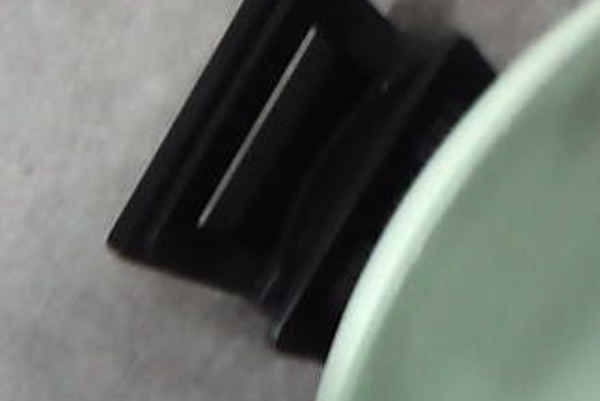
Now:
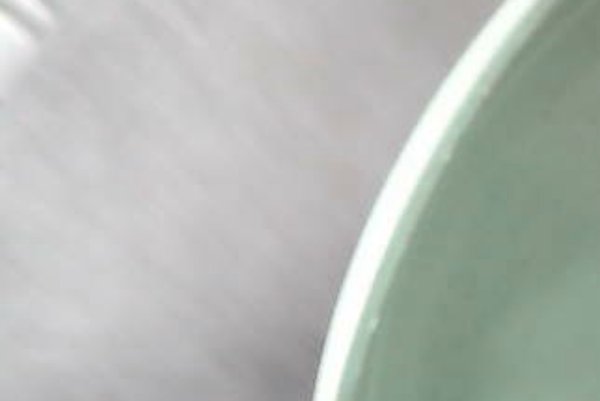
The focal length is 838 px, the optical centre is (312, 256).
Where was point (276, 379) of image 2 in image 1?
[45, 357]
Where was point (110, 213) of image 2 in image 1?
out of view
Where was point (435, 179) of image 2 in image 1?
moved
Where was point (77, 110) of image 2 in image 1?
out of view
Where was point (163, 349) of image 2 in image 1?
out of view
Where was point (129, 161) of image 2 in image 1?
out of view
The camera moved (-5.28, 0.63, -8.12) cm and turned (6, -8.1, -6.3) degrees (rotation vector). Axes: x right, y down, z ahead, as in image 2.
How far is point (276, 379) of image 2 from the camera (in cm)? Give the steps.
In image 1: (45, 357)
Lens distortion: small
Corrected for the turn = (45, 357) rotated by (-6, 8.1, 6.3) degrees = (153, 419)
Parallax in x = 153 − 276 = -123 px
Pixels from centre = 153 − 312 = -159 px
Depth = (focal length × move right − pixels from centre × move ahead) ÷ parallax = (838 × (-5.28) − (-159) × (-8.12)) ÷ (-123) = (-4424.64 − 1291.08) ÷ (-123) = -5715.72 ÷ (-123) = 46.5 cm
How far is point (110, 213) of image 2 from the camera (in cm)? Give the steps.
In image 1: out of view, so can't triangulate
Depth by eye ≈ 58.1 cm
